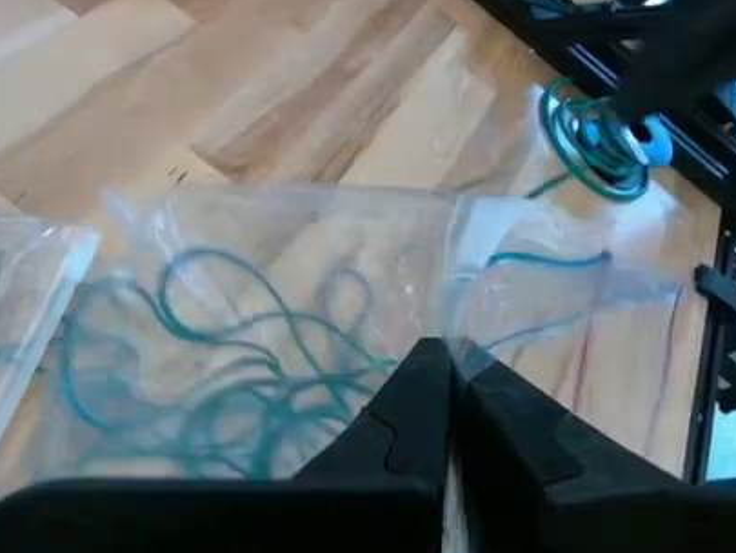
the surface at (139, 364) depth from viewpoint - 0.26 metres
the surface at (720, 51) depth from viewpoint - 0.20 metres
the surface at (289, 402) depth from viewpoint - 0.28 metres
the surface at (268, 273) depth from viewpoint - 0.30 metres
